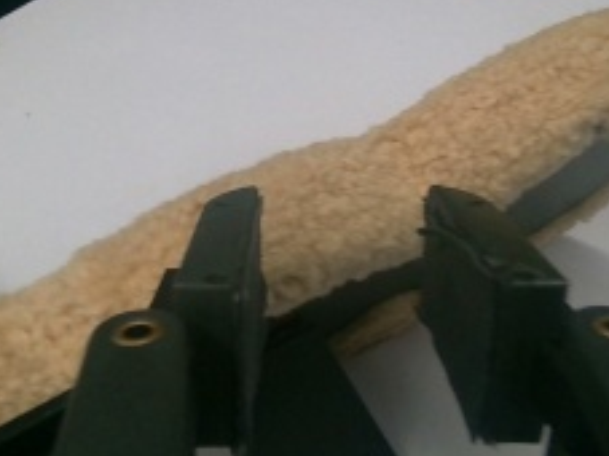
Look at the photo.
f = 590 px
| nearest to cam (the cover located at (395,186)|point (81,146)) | The cover located at (395,186). |
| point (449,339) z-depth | 8.9 cm. |
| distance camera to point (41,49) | 41.4 cm. |
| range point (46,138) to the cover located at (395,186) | 27.6 cm. |
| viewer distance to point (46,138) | 34.7 cm. |
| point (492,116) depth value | 15.1 cm. |
